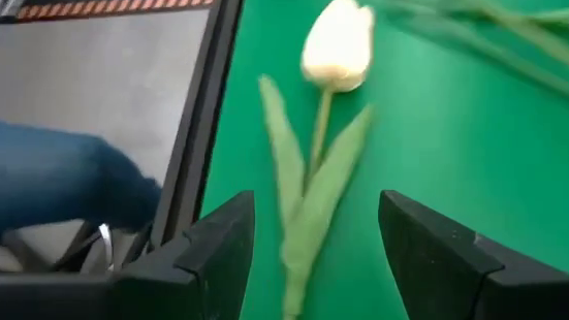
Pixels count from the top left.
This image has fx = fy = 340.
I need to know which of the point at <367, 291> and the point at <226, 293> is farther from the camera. the point at <367, 291>
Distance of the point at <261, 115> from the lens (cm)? 17.5 cm
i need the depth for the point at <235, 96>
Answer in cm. 18.3 cm
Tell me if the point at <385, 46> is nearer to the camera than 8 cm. no
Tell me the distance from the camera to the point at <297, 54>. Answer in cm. 18.9 cm
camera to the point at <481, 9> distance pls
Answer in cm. 17.8 cm
